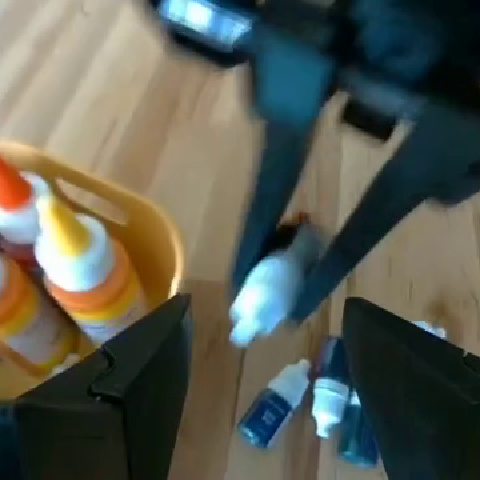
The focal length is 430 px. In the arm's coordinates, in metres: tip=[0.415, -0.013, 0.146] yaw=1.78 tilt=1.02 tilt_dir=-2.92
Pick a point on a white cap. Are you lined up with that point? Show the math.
White cap: at (291, 382)
Where the gripper would land if it went straight down: (264, 439)
Error right in the image ≈ 0.015 m
Error up in the image ≈ 0.026 m
Image right, in the arm's axes = (cos(yaw), sin(yaw)) = (cos(1.78), sin(1.78)) = (-0.208, 0.978)
Image up, in the arm's axes = (-sin(yaw), cos(yaw)) = (-0.978, -0.208)
Move = error right × image right + error up × image up = 0.015 × (-0.208, 0.978) + 0.026 × (-0.978, -0.208) = (-0.029, 0.009) m
New position = tip + move = (0.415, -0.013) + (-0.029, 0.009) = (0.386, -0.004) m
Distance to move = √((-0.029)² + 0.009²) = 0.030 m
Lined up (within 0.02 m)? 0.030 ≥ 0.02, so no
